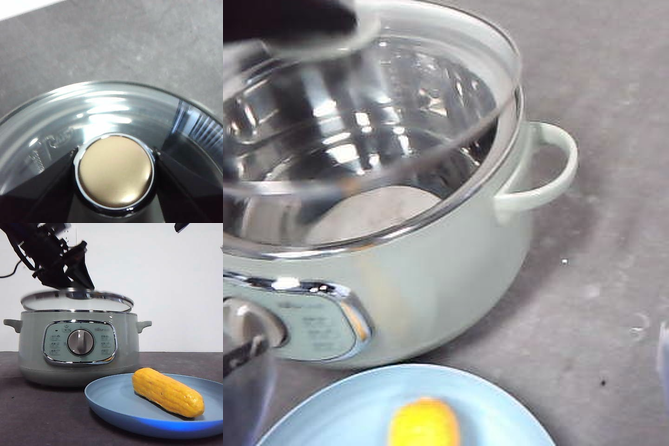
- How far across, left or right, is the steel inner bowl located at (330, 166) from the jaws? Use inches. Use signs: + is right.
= -4.5
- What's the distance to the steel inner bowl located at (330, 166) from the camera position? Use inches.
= 18.2
